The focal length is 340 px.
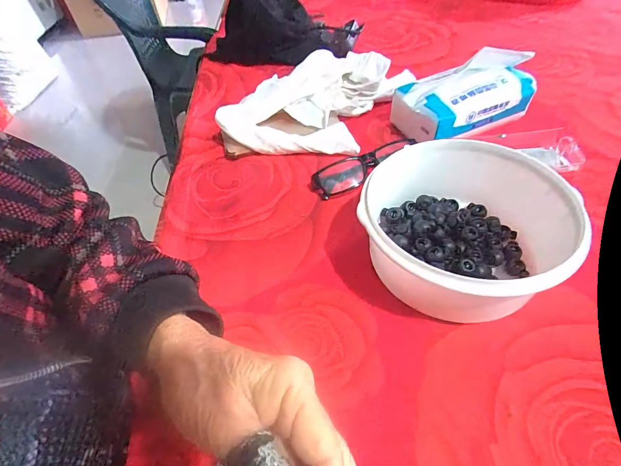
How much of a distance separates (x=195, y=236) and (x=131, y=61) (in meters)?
2.374

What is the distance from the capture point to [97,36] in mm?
2172

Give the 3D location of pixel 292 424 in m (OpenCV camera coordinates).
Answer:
(-0.009, 0.092, 0.164)

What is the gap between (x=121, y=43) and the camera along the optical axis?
214.7cm

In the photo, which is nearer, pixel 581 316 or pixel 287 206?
pixel 581 316

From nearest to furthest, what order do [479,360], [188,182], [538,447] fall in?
[538,447]
[479,360]
[188,182]

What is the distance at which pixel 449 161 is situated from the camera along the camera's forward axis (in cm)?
33.6

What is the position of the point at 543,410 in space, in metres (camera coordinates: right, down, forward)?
(0.163, 0.124, 0.238)

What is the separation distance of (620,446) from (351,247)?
0.234 m

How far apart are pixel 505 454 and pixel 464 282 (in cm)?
11.5

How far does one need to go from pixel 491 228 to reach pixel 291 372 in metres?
0.249

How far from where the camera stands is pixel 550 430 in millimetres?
231

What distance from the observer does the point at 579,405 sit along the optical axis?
0.780ft

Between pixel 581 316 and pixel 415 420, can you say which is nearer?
pixel 415 420

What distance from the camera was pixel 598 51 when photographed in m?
0.614

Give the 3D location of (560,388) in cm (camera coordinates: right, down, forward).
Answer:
(18.0, 11.2, 24.6)

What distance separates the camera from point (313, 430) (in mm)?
162

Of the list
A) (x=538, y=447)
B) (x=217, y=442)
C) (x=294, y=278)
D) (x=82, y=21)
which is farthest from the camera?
(x=82, y=21)

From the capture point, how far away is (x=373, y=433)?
236 millimetres

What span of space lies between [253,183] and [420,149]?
0.643ft

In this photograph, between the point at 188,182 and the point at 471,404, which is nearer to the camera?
the point at 471,404

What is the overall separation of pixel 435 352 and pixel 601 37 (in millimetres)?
751

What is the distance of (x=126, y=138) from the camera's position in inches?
56.55
